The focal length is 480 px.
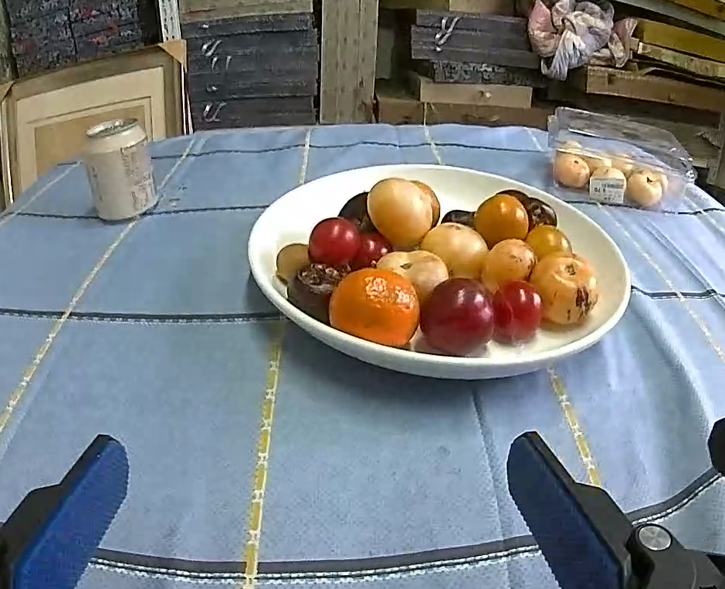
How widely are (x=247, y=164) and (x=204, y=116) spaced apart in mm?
922

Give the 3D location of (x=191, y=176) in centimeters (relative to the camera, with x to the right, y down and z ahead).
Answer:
(-18.7, -13.2, 48.9)

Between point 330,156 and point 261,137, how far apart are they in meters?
0.12

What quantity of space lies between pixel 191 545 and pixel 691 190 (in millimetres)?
637

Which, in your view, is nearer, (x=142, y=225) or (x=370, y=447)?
(x=370, y=447)

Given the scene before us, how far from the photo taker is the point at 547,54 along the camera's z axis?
1150 mm

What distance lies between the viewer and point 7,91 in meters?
1.07

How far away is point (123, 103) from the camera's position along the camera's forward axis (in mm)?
1127

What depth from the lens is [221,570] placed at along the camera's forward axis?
0.520ft

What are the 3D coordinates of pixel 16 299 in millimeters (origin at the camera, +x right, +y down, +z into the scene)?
(-264, 3, 294)

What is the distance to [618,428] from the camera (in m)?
0.22

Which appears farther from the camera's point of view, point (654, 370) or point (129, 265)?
point (129, 265)

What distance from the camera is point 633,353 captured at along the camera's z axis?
0.875 feet

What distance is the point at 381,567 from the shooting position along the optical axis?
164 millimetres

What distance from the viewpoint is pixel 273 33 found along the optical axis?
117.6 centimetres

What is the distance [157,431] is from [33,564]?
16.6 cm

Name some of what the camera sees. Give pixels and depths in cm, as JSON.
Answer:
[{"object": "light blue checked tablecloth", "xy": [178, 397], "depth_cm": 23.3}, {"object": "bright orange mandarin", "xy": [375, 306], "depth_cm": 22.4}, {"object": "dark red plum", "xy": [458, 316], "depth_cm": 23.3}, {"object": "wide white ceramic bowl", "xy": [611, 273], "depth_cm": 28.7}]

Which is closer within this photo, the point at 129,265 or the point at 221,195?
the point at 129,265
